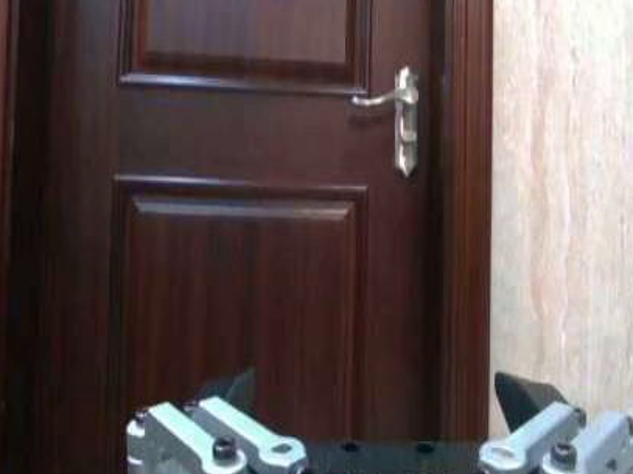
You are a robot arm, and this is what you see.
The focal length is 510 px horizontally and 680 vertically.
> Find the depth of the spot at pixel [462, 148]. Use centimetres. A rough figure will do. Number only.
80
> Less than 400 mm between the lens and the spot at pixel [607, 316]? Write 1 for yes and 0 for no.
0
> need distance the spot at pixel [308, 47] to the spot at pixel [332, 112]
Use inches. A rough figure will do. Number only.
4
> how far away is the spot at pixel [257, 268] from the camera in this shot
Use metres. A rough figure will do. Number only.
0.91
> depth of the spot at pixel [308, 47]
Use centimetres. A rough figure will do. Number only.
92
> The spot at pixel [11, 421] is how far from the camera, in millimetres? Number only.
828
